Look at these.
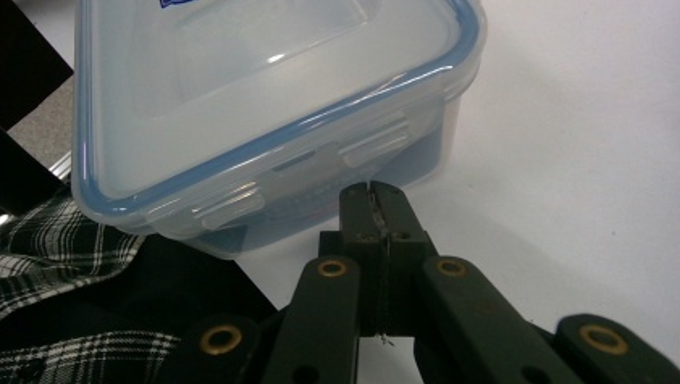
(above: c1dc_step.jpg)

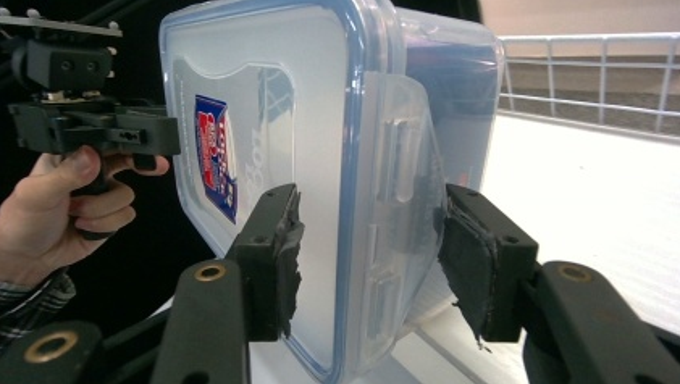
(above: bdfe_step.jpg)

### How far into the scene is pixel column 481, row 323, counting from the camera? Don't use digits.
Seventy-five millimetres

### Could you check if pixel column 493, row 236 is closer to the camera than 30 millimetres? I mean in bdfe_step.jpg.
No

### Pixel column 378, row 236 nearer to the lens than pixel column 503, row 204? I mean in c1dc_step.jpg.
Yes

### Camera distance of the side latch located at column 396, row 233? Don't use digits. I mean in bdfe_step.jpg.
Ninety-four millimetres

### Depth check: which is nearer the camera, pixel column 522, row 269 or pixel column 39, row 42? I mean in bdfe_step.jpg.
Pixel column 522, row 269

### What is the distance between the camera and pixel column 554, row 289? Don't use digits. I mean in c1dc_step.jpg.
One hundred twenty-five millimetres

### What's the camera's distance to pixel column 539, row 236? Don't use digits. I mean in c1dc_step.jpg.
One hundred thirty-three millimetres

